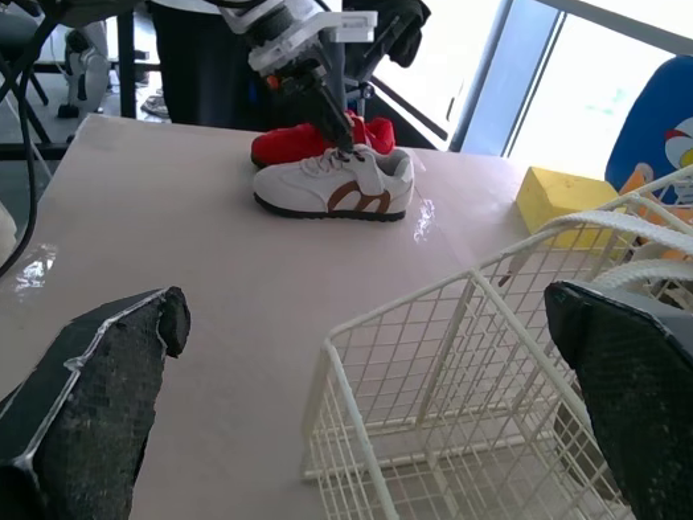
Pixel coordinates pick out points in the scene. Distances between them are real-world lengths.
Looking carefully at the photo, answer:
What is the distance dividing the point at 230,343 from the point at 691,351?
319 millimetres

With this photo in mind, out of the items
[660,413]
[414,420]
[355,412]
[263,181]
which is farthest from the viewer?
[263,181]

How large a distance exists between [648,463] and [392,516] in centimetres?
11.2

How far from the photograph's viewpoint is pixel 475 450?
330 mm

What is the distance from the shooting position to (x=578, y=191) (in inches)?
23.02

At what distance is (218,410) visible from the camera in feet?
1.03

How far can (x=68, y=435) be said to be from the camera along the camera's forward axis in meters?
0.06

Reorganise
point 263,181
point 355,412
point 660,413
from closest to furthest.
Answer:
point 660,413, point 355,412, point 263,181

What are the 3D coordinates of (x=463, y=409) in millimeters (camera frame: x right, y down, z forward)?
(75, 97, 343)

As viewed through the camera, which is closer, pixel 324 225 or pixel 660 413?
pixel 660 413

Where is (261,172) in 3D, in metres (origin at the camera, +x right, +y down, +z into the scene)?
(-0.086, -0.086, 0.509)

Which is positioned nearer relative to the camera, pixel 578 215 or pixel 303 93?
pixel 578 215

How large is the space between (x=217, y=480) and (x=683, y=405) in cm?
25.7

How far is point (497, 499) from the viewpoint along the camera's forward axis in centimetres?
30.9

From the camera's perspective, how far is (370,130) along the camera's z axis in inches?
22.36

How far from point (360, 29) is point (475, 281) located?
0.32 meters

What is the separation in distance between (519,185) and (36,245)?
55.4 cm

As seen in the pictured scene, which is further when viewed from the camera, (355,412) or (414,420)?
(414,420)

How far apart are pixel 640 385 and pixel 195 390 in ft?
0.94

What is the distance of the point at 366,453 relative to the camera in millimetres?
188

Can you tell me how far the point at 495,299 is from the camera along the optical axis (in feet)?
0.69

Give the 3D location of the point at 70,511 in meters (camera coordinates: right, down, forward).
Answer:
(-0.033, 0.030, 0.061)

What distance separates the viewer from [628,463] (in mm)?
81
